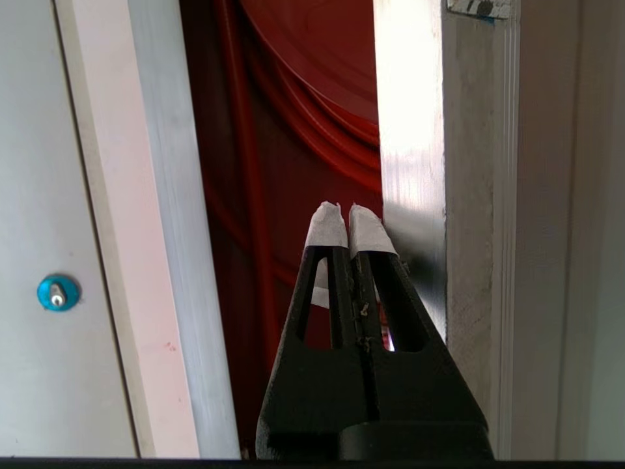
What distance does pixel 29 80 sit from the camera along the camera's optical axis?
50.2 centimetres

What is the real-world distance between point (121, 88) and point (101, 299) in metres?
0.27

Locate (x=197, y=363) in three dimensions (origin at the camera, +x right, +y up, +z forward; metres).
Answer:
(-0.099, -0.111, 0.359)

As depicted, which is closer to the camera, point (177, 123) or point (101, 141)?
point (177, 123)

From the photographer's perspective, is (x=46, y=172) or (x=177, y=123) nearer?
(x=177, y=123)

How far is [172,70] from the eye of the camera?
32.0cm

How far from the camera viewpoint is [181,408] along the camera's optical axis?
56.1 centimetres

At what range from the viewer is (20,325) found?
536mm

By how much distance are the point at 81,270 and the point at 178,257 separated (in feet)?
0.91

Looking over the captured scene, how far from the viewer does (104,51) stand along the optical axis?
0.48 meters

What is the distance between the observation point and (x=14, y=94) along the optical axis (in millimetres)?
500

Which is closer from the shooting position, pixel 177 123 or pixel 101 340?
pixel 177 123

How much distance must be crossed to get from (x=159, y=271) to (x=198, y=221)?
0.714 ft

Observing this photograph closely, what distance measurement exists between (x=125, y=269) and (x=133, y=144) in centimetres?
15.5

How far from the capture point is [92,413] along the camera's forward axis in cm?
57.0

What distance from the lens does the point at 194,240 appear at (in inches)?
13.60

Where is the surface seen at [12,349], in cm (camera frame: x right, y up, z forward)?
(-39.0, -14.9, 53.7)
